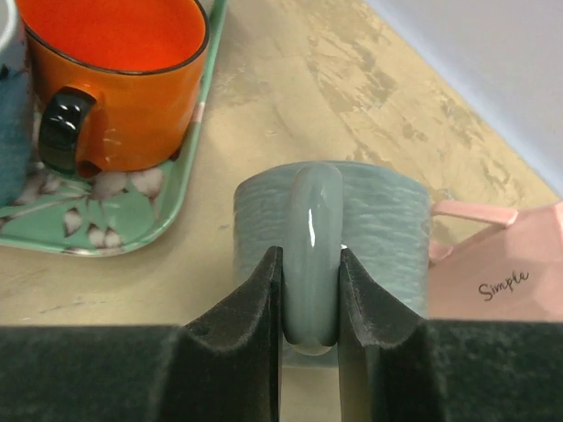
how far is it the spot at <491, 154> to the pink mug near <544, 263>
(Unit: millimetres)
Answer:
236 millimetres
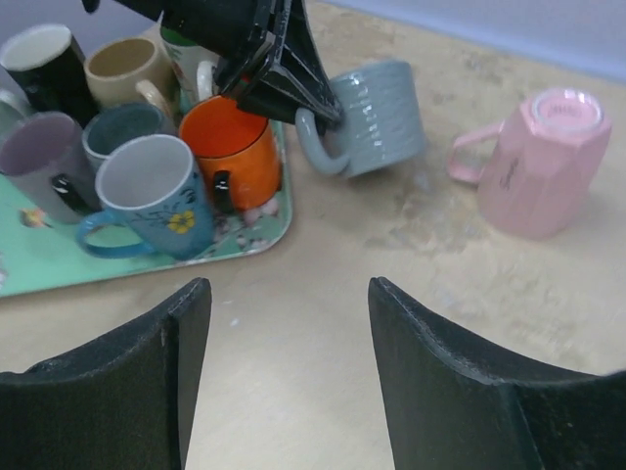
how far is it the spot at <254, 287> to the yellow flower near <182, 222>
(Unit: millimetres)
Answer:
91 millimetres
